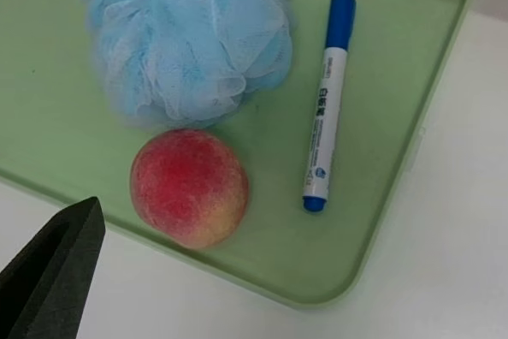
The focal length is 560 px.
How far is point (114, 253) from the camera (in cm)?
39.8
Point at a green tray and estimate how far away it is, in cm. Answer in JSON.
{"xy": [8, 105], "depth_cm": 43.2}
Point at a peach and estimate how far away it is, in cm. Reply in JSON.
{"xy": [190, 185], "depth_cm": 31.8}
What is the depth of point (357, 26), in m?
0.378
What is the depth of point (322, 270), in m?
0.363
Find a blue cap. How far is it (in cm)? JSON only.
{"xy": [342, 2], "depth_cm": 36.6}
